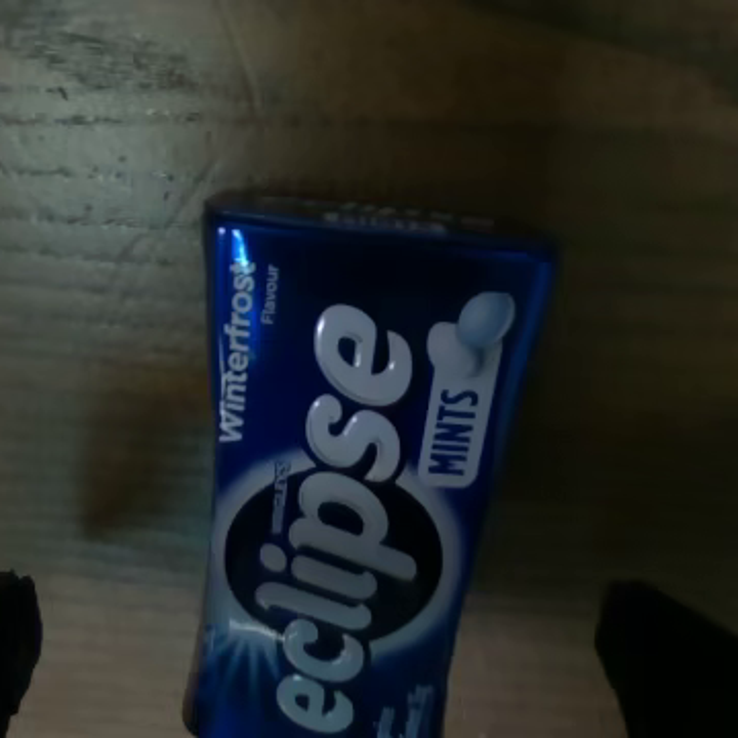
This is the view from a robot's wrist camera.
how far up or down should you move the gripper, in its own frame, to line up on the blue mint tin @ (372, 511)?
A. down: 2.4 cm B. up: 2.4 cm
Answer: B.
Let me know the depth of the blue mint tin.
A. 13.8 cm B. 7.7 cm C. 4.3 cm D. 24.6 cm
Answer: B.
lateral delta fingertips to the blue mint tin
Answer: Right: 0.5 cm.
